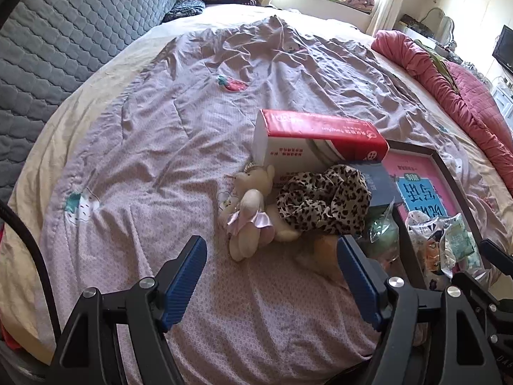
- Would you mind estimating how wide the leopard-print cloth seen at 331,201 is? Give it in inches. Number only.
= 3.8
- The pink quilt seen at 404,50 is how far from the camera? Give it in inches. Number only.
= 34.0
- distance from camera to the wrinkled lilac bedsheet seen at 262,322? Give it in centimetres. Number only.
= 17.7
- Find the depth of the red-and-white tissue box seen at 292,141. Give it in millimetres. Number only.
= 244
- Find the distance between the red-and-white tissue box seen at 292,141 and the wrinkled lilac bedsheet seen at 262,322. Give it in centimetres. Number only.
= 19.5
